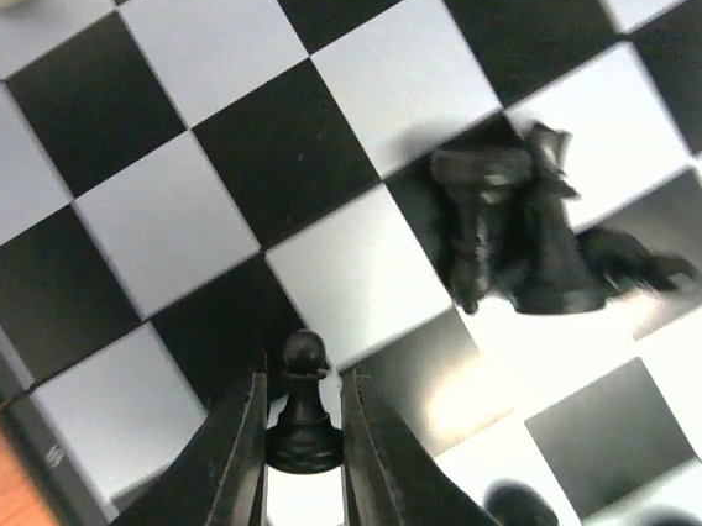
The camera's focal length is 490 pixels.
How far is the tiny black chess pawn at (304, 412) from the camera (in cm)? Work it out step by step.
Physical size ≈ 2.5 cm
Opposite edges: (304, 330), (304, 473)
Size in pixels = 473 - 330 = 143 px
Distance = focal length * physical size / size in pixels = 490 * 2.5 / 143 = 8.6 cm
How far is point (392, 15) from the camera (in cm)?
10.7
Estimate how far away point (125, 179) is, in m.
0.110
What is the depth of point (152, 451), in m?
0.113
